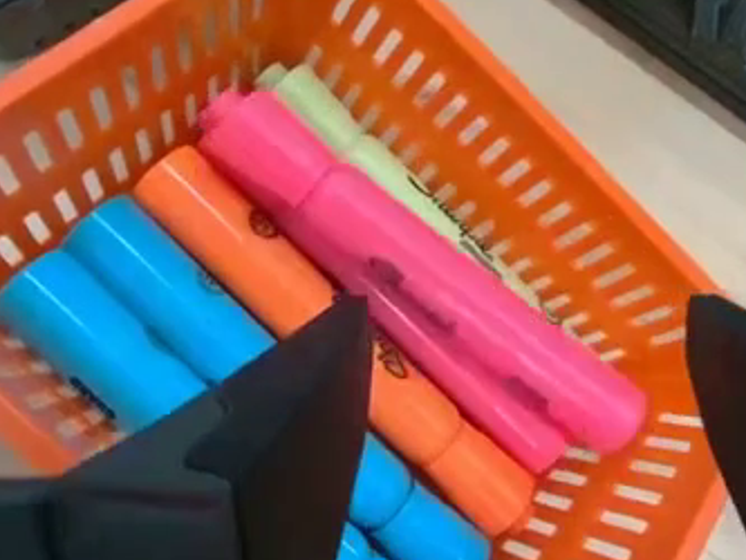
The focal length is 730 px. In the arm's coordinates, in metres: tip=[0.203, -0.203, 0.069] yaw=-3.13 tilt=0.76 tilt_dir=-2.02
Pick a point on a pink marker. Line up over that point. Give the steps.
Pink marker: at (411, 281)
Where the gripper would land: (387, 355)
Error right in the image ≈ 0.002 m
Error up in the image ≈ 0.016 m
Image right, in the arm's axes = (cos(yaw), sin(yaw)) = (cos(-3.13), sin(-3.13)) = (-1.000, -0.012)
Image up, in the arm's axes = (-sin(yaw), cos(yaw)) = (0.012, -1.000)
Move = error right × image right + error up × image up = 0.002 × (-1.000, -0.012) + 0.016 × (0.012, -1.000) = (-0.002, -0.016) m
New position = tip + move = (0.203, -0.203) + (-0.002, -0.016) = (0.201, -0.219) m
Length of the move = √((-0.002)² + (-0.016)²) = 0.016 m
Lined up before the move (within 0.02 m)? 0.016 < 0.02, so yes
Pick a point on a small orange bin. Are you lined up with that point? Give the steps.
Small orange bin: at (639, 272)
Where the gripper would land: (387, 355)
Error right in the image ≈ 0.053 m
Error up in the image ≈ 0.018 m
Image right, in the arm's axes = (cos(yaw), sin(yaw)) = (cos(-3.13), sin(-3.13)) = (-1.000, -0.012)
Image up, in the arm's axes = (-sin(yaw), cos(yaw)) = (0.012, -1.000)
Move = error right × image right + error up × image up = 0.053 × (-1.000, -0.012) + 0.018 × (0.012, -1.000) = (-0.053, -0.019) m
New position = tip + move = (0.203, -0.203) + (-0.053, -0.019) = (0.150, -0.222) m
Length of the move = √((-0.053)² + (-0.019)²) = 0.056 m
Lined up (within 0.02 m)? 0.056 ≥ 0.02, so no
